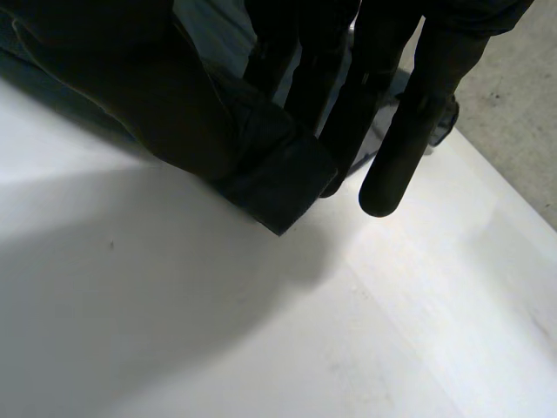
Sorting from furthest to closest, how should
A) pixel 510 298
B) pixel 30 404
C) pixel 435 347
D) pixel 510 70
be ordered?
pixel 510 70
pixel 510 298
pixel 435 347
pixel 30 404

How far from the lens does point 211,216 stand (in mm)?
141

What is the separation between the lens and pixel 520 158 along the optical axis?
563 millimetres

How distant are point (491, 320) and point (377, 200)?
163 mm

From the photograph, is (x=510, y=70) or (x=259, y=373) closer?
(x=259, y=373)

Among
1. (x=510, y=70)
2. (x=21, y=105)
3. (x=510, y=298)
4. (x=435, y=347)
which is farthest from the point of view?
(x=510, y=70)

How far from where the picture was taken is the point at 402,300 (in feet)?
0.596

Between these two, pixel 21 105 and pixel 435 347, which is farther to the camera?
pixel 435 347

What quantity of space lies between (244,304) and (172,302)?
0.087ft

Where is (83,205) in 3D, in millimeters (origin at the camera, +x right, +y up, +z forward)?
(-63, 0, 112)

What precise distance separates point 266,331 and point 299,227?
60mm

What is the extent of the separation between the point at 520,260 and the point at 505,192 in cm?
21.7

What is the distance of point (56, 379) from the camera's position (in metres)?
0.080

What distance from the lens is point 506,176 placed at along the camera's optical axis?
581 millimetres

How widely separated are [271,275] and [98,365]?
7.0 cm

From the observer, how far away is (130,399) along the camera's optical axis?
86 mm

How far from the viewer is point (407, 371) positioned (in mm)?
151

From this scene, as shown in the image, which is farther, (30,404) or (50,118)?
(50,118)

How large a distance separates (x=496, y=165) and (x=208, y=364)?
0.639m

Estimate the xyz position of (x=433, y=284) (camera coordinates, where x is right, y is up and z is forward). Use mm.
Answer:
(97, -48, 210)

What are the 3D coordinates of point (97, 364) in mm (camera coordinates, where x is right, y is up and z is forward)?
(-46, -41, 87)

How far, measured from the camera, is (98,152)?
0.420 ft

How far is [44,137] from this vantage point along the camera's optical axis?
4.69 inches
